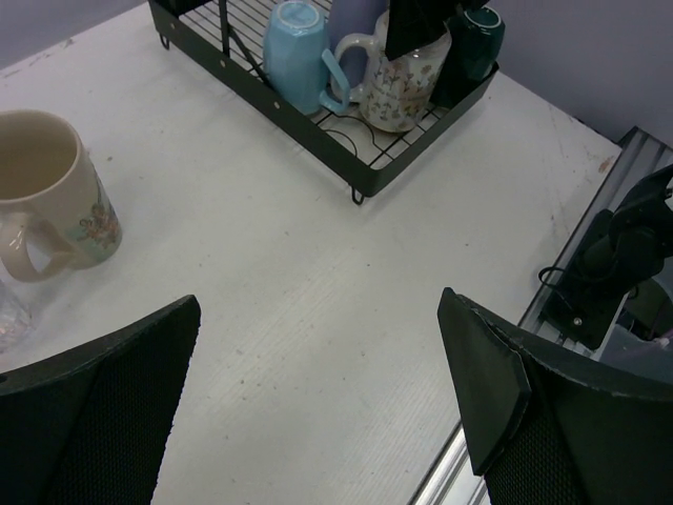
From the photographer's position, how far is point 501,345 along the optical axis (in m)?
0.10

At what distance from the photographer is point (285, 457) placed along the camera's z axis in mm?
372

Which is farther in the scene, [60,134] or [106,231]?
[106,231]

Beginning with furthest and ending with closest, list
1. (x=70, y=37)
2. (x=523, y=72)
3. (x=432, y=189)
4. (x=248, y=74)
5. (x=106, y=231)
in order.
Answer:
(x=523, y=72) > (x=70, y=37) > (x=432, y=189) > (x=248, y=74) > (x=106, y=231)

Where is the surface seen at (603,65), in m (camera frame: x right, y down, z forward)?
(0.394, -0.288, 0.615)

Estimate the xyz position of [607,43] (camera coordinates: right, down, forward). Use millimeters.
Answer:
(387, -310, 594)

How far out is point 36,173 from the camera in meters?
0.37

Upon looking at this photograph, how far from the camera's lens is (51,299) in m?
0.40

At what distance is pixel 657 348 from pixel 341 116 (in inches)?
18.67

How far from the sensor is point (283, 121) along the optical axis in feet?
1.63

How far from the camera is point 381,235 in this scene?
49.2 cm

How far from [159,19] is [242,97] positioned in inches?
6.27

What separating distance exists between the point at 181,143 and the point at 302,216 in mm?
181

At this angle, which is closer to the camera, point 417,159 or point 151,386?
point 151,386

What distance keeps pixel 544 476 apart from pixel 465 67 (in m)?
0.53

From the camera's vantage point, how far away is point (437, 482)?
37.6cm

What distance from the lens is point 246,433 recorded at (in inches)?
14.78

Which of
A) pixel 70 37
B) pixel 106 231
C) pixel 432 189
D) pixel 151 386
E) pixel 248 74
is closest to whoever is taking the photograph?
pixel 151 386

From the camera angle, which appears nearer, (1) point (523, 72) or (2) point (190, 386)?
(2) point (190, 386)

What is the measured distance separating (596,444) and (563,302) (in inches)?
18.12

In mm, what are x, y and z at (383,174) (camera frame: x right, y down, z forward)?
(45, -91, 457)

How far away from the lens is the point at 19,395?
0.07 metres

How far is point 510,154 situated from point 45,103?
0.62 metres
